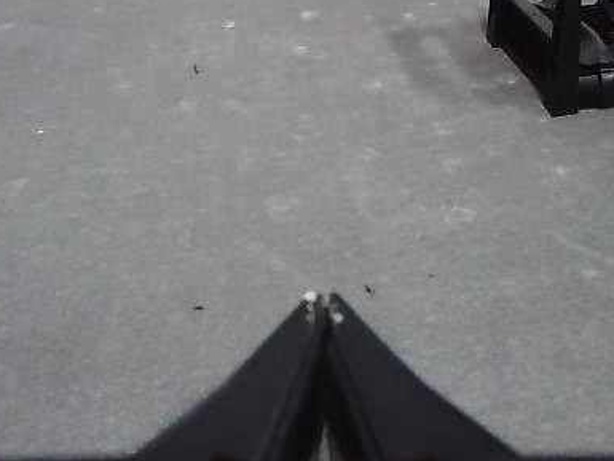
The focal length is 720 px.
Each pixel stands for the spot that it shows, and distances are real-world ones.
how far pixel (x=93, y=241) from pixel (x=93, y=380)
Tell me briefly.
It comes to 8.9 cm.
What is the distance between the camera and pixel (x=72, y=26)? Tell me briefly.
It's about 59.2 cm away.
If you stretched a string from pixel (x=230, y=401) straight to pixel (x=168, y=359), how long would it be? Tell me briefly.
20.7 cm or so.
Looking at this photo, is pixel (x=230, y=401) or pixel (x=308, y=125) farther from where the picture was taken? Tell me briefly.
Pixel (x=308, y=125) is further.
does pixel (x=563, y=96) sit closer to the lens than pixel (x=168, y=359) does
Return a boolean.
false
Not the pixel distance, the real one: how far is pixel (x=72, y=26) from pixel (x=563, y=96)? Tell me briefly.
39.6 cm
Does the camera see pixel (x=93, y=241) at a greater distance than pixel (x=93, y=380)? Return a boolean.
true
